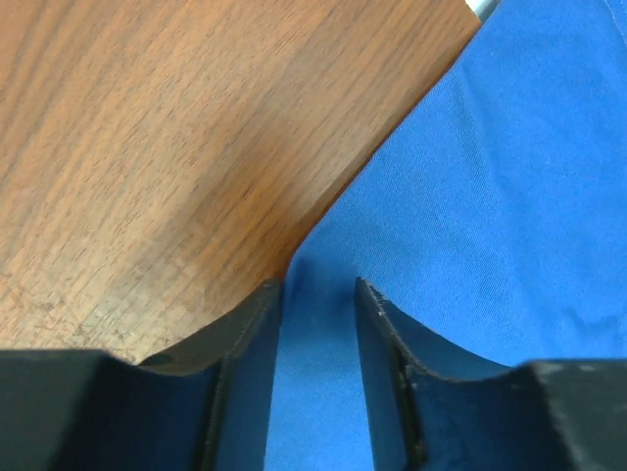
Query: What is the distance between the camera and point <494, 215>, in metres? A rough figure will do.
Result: Depth: 0.16 m.
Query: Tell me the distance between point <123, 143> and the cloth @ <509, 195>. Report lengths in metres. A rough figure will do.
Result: Somewhere around 0.15 m.
